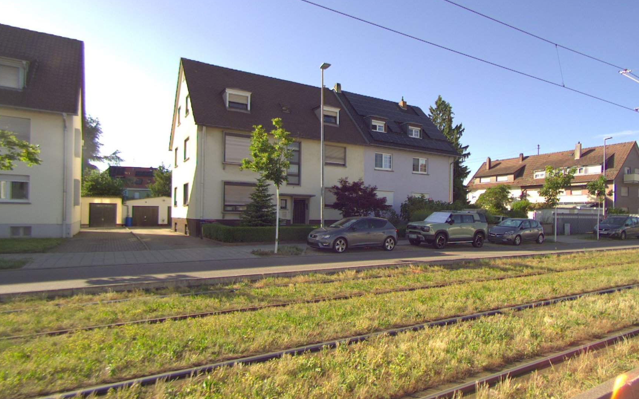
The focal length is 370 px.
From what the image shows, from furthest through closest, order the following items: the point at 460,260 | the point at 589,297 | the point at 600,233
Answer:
the point at 600,233
the point at 460,260
the point at 589,297

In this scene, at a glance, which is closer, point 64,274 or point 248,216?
point 64,274

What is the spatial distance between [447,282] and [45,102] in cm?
1977

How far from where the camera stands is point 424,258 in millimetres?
12224

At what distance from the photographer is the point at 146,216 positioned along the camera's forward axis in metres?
37.6

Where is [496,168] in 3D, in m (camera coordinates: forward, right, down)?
(66.19, 32.04, -5.42)

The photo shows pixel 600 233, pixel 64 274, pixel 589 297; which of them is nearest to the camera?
pixel 589 297

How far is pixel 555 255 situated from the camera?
12.8 m

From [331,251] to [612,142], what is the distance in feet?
191

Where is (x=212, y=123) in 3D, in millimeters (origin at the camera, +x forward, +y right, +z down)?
(21603, -6308, -4250)

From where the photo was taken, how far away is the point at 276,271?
857 cm

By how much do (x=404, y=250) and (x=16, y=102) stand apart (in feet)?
61.7

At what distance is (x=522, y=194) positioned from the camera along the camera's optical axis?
60705 mm

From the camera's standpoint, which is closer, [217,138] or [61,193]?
[61,193]

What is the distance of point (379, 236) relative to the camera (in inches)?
626

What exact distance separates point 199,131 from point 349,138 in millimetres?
10413

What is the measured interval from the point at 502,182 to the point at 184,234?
55465 mm

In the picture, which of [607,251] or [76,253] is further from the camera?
[607,251]

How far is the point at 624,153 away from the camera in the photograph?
51.4 metres

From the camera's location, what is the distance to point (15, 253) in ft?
39.4

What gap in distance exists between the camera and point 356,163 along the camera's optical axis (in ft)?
90.1

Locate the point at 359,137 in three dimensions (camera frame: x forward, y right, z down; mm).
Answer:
(27307, 2945, -4428)

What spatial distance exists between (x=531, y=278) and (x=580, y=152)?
194 feet
